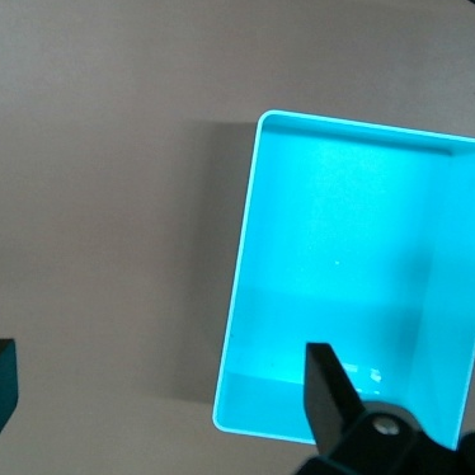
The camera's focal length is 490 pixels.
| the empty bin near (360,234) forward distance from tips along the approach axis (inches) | 14.9 |
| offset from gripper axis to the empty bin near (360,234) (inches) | right by 7.7, then down by 2.1 |
